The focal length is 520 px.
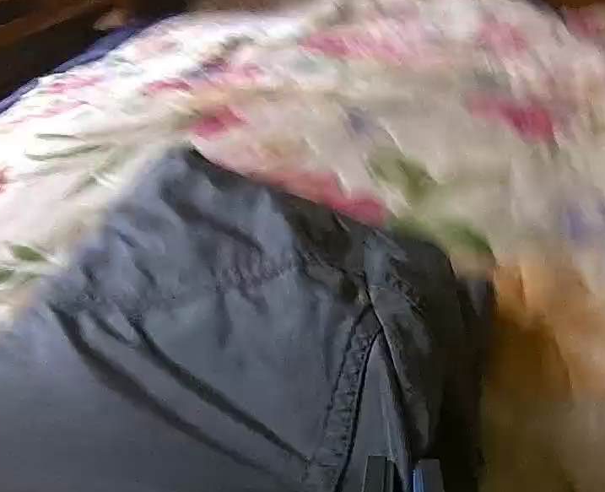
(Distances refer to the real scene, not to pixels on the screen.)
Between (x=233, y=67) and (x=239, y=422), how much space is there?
34.62 inches

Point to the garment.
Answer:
[136, 409]

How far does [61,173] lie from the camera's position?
630mm

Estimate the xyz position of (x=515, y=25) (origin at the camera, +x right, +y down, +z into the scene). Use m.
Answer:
(0.539, -0.624, 1.250)

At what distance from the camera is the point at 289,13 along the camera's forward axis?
141.4cm

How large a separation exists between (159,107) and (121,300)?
0.637m

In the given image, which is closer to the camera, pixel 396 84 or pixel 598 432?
pixel 598 432

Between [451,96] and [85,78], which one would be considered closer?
[451,96]

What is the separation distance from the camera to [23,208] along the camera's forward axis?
22.23 inches

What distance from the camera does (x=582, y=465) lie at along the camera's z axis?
0.243 metres

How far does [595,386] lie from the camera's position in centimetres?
29.3

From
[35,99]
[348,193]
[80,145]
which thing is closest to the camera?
[348,193]

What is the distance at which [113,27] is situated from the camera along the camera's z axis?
1.683 metres

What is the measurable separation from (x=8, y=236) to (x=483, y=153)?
1.821 ft

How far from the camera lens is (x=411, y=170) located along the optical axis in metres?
0.559

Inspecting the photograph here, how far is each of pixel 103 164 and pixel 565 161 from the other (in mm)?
578

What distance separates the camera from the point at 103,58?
1.137 meters

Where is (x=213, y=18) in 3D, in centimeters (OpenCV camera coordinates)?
(-27.3, -64.9, 137.6)
